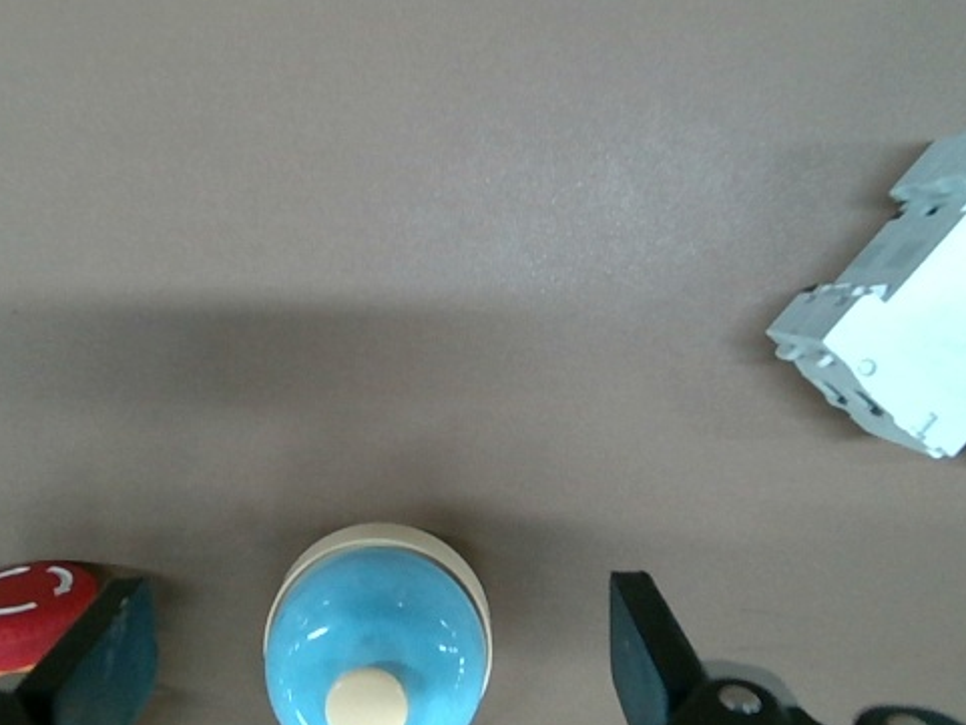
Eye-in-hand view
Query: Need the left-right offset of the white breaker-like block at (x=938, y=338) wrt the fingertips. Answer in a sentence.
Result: The lateral shift required before the jaws line up with the white breaker-like block at (x=938, y=338) is 132 millimeters to the right.
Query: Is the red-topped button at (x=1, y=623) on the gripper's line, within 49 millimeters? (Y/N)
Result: N
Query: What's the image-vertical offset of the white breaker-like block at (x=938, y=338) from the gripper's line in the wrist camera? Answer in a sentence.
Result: Measured in the wrist cam image, the white breaker-like block at (x=938, y=338)'s vertical distance from the end effector's aim line is 49 millimeters up.
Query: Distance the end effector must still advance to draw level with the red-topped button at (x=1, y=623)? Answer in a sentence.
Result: The gripper's remaining advance to be level with the red-topped button at (x=1, y=623) is 29 millimeters.
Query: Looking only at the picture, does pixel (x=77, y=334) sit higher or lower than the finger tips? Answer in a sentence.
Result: Pixel (x=77, y=334) is higher in the picture.
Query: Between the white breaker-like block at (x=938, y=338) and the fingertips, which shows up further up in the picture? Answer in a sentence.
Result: In the picture, the white breaker-like block at (x=938, y=338) appears further up.
